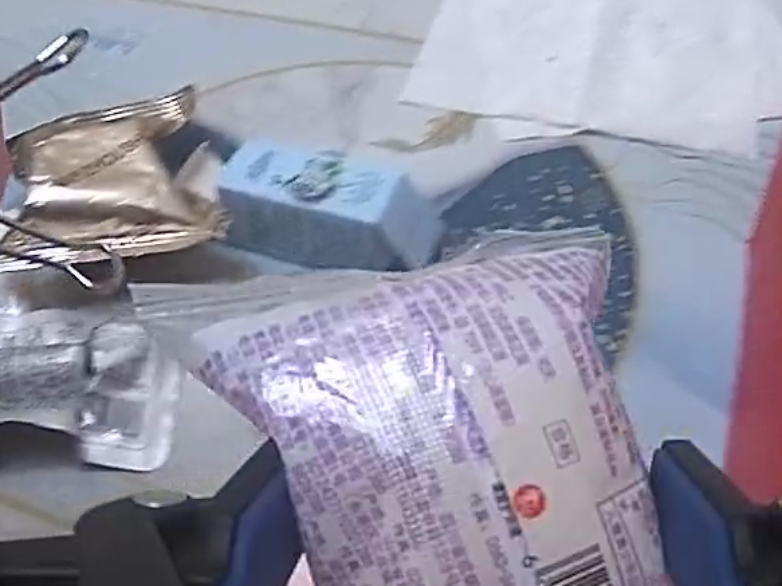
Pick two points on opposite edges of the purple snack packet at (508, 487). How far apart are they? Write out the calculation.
Actual size ≈ 4.9 cm
Edge pixels: (301, 535), (645, 457)
Apparent size = √((645 - 301)² + (535 - 457)²) = 353 px
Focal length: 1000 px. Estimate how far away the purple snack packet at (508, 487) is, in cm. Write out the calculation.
Depth = focal length · actual size / apparent size = 1000 · 4.9 / 353 = 13.9 cm
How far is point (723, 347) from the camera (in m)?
0.37
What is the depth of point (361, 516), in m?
0.13
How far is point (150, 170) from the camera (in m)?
0.38
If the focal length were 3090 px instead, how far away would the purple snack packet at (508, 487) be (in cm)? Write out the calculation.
Depth = focal length · actual size / apparent size = 3090 · 4.9 / 353 = 42.9 cm
